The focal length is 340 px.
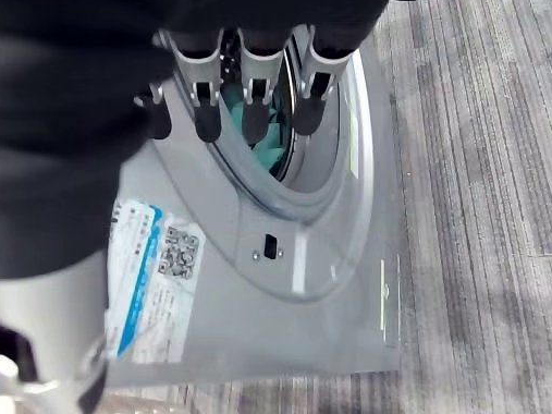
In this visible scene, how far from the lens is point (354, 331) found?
1.102 feet

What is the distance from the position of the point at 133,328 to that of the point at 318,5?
0.124 m

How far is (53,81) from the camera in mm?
43

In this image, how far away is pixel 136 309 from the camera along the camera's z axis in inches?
5.17

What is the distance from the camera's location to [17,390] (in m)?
0.065

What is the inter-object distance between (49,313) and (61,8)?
0.048 metres

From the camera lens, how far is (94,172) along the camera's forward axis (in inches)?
2.01

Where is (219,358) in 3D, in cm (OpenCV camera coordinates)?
(-2.8, 7.5, 16.7)

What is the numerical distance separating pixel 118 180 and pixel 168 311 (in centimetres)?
10.2

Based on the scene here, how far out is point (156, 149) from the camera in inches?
6.06

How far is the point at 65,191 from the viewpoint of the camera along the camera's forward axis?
4.9 centimetres

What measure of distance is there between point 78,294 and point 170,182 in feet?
0.339

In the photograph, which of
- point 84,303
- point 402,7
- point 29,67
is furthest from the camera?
point 402,7

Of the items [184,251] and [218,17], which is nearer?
[218,17]

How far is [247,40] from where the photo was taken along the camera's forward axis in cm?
13.0

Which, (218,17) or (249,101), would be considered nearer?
(218,17)

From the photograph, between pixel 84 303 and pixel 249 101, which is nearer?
pixel 84 303

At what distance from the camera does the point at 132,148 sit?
0.187ft

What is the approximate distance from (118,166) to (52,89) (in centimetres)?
1.5

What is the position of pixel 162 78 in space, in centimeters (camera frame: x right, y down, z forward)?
(-2.0, -2.3, 6.0)

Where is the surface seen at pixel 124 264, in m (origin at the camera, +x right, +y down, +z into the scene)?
(-0.060, 0.023, 0.130)

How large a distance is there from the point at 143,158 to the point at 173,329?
2.99 inches

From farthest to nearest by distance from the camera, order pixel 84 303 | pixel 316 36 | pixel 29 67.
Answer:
pixel 316 36, pixel 84 303, pixel 29 67
